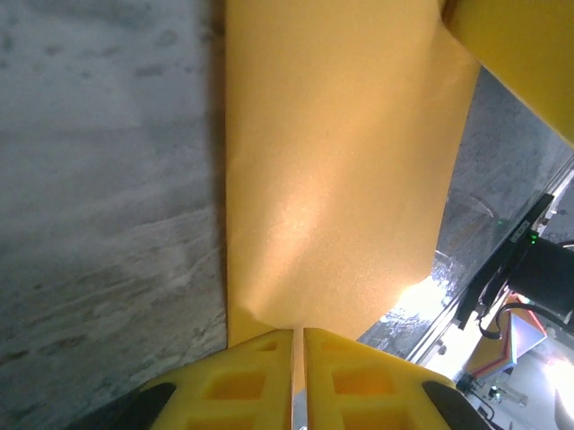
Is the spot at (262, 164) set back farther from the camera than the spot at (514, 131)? No
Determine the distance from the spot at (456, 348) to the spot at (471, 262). Best guess: 22.8 cm.
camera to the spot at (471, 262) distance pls Around 25.5 cm.
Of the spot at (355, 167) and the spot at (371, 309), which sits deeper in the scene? The spot at (371, 309) is the farther one.
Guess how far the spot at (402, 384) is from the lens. The camera is 6.3 cm from the spot at (402, 384).
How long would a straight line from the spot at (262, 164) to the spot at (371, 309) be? That's roughly 9.4 cm.
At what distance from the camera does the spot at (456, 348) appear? That's 42.9 cm.
